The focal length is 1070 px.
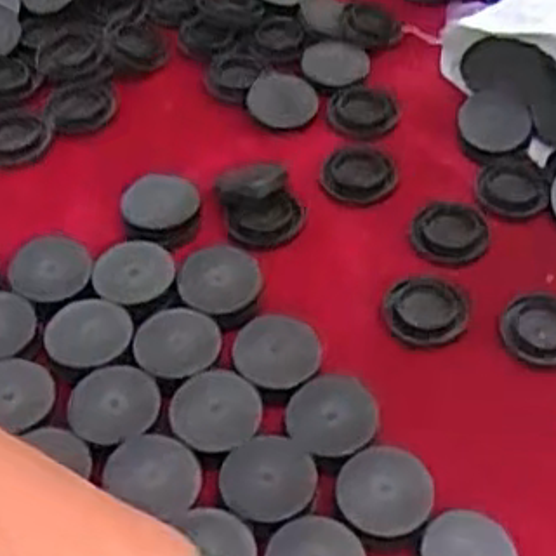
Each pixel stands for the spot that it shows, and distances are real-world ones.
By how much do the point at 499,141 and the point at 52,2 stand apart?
23.6 centimetres

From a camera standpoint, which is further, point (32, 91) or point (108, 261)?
point (32, 91)

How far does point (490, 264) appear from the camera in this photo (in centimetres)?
43.8

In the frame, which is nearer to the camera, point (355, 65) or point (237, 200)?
point (237, 200)

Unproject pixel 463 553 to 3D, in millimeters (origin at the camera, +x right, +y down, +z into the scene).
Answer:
(61, 90, 353)

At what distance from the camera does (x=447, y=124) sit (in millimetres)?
492

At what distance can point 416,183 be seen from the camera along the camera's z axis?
1.528ft

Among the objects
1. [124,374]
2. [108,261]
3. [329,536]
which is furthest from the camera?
[108,261]

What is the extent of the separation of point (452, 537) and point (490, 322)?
9.5cm

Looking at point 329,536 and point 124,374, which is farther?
point 124,374

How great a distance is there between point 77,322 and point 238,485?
0.310 feet

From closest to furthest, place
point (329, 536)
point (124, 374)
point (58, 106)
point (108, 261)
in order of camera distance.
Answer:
1. point (329, 536)
2. point (124, 374)
3. point (108, 261)
4. point (58, 106)

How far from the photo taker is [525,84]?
0.50 m

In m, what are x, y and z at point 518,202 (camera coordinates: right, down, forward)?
(0.106, -0.033, 0.466)

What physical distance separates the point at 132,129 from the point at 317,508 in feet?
0.67

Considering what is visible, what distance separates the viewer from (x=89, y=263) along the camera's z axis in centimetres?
42.6

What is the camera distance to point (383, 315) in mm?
423

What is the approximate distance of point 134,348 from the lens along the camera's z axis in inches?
15.91

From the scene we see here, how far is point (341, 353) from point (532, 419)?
7.6cm

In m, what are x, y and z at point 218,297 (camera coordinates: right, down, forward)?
(-0.023, 0.008, 0.417)

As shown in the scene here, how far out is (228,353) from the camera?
1.323ft

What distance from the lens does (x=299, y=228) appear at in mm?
450

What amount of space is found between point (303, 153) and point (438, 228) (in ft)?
0.24
